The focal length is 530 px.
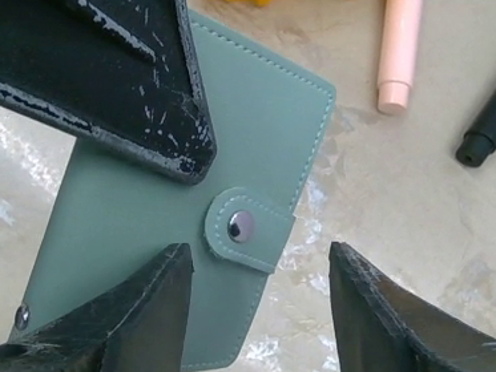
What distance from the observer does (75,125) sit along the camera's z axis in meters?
0.109

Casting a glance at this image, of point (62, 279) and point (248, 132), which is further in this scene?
point (248, 132)

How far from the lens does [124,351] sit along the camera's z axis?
0.261ft

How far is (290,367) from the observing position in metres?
0.391

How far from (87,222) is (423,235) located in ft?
1.202

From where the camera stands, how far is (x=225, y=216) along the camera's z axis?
6.12 inches

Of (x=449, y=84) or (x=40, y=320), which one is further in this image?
(x=449, y=84)

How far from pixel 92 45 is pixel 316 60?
1.246 ft

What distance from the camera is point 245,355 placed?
38.6 centimetres

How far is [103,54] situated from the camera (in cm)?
11.3

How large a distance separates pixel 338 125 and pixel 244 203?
31.2 cm

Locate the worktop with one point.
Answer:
(424,211)

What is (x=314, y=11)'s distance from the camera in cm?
48.3

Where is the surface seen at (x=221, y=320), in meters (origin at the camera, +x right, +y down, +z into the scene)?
(-0.009, 0.044, 0.171)

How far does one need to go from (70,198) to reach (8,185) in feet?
0.913

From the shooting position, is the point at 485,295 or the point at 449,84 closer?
the point at 485,295

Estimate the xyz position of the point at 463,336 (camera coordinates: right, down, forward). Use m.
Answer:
(0.035, 0.025, 0.084)

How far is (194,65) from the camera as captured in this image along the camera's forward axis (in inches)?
5.09
